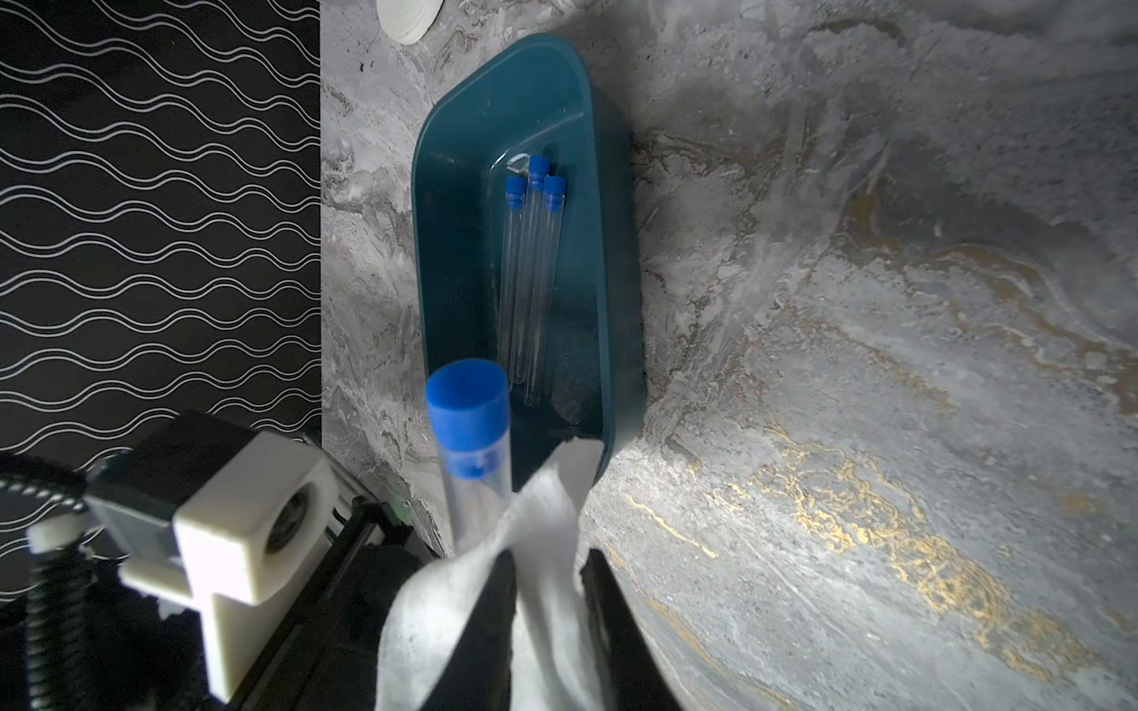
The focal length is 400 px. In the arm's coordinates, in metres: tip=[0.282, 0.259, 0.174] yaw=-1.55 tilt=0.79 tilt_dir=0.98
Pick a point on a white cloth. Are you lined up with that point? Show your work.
White cloth: pixel (541, 554)
Where the gripper would land if lowered vertically: (741, 436)
Error right in the image ≈ 0.003 m
Error up in the image ≈ 0.010 m, after correcting for the viewing angle (in raw pixels, the point is below the landing spot)
Image right, in the arm's axes = (cos(yaw), sin(yaw)) = (cos(-1.55), sin(-1.55)) = (0.021, -1.000)
Image up, in the arm's axes = (-sin(yaw), cos(yaw)) = (1.000, 0.021)
Move = error right * image right + error up * image up = 0.003 * (0.021, -1.000) + 0.010 * (1.000, 0.021) = (0.010, -0.003) m
Goal = tip + move = (0.282, 0.259) + (0.010, -0.003) = (0.292, 0.256) m
Distance to move = sqrt(0.010^2 + (-0.003)^2) = 0.010 m
Lined up (within 0.02 m)? 0.010 < 0.02, so yes
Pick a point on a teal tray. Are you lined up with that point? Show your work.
Teal tray: pixel (511, 99)
Where the gripper would land if lowered vertically: (741, 436)
Error right in the image ≈ -0.136 m
Error up in the image ≈ 0.197 m
Image right, in the arm's axes = (cos(yaw), sin(yaw)) = (cos(-1.55), sin(-1.55)) = (0.021, -1.000)
Image up, in the arm's axes = (-sin(yaw), cos(yaw)) = (1.000, 0.021)
Move = error right * image right + error up * image up = -0.136 * (0.021, -1.000) + 0.197 * (1.000, 0.021) = (0.194, 0.140) m
Goal = tip + move = (0.282, 0.259) + (0.194, 0.140) = (0.476, 0.399) m
Distance to move = sqrt(0.194^2 + 0.140^2) = 0.239 m
Lined up (within 0.02 m)? 0.239 >= 0.02, so no
